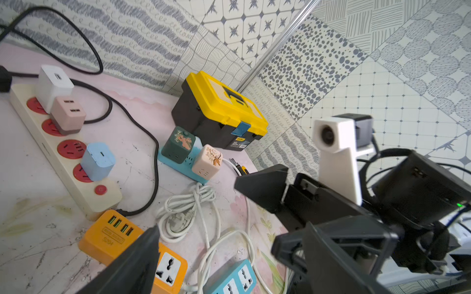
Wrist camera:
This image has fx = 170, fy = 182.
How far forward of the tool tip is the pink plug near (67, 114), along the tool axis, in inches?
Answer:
7.1 in
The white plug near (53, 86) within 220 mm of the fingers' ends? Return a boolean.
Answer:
false
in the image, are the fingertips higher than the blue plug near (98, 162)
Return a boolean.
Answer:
false
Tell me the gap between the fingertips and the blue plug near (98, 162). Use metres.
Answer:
0.250 m
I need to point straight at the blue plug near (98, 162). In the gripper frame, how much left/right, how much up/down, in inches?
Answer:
left: 7.8 in; down: 1.8 in
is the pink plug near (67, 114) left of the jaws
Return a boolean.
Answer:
true
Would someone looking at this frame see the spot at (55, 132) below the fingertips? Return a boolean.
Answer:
false
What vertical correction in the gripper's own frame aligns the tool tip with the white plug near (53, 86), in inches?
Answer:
up: 1.8 in
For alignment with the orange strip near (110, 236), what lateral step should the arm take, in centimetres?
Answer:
left: 17.6 cm
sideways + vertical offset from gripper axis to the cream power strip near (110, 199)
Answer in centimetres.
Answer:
left: 19.8 cm; down: 10.9 cm
